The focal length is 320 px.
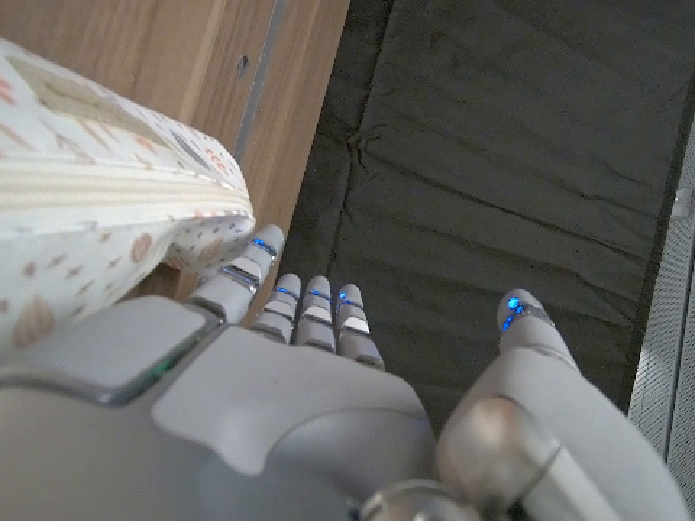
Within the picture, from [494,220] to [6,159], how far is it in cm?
72.1

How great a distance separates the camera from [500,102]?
0.691 m

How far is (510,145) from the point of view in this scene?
689 millimetres

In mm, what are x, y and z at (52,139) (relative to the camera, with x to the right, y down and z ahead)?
(-64, -24, 78)

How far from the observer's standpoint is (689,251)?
1.253m

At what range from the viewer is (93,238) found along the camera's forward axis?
0.269 feet

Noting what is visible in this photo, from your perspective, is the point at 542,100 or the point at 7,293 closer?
the point at 7,293

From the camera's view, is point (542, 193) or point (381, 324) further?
point (542, 193)

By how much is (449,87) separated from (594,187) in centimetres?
40.5

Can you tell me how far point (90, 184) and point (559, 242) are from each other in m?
0.816

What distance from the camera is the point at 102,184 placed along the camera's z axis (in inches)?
3.35

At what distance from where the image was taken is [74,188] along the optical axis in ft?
0.256

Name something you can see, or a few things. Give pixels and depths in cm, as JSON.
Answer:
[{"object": "pen bag", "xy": [52, 217], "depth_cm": 7.2}]

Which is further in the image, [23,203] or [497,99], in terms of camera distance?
[497,99]

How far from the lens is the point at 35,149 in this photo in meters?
0.073

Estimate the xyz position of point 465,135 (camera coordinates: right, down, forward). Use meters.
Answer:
(0.257, -0.250, 0.676)

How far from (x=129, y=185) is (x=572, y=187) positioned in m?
0.851

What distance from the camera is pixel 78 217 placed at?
0.078 meters
